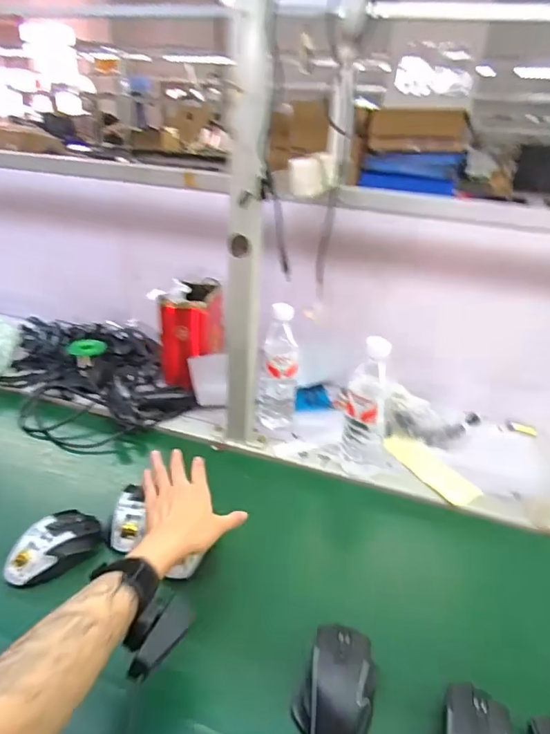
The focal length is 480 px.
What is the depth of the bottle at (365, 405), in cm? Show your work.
Opposite edges: (371, 336), (361, 476)
True size ≈ 21.7 cm
Apparent size = sqrt((371 - 361)^2 + (476 - 336)^2) = 140 px
Distance from the camera = focal length * true size / apparent size = 480 * 21.7 / 140 = 74.4 cm
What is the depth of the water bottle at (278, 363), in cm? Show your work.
Opposite edges: (285, 302), (272, 437)
True size ≈ 23.9 cm
Apparent size = sqrt((285 - 272)^2 + (437 - 302)^2) = 136 px
Distance from the camera = focal length * true size / apparent size = 480 * 23.9 / 136 = 84.4 cm
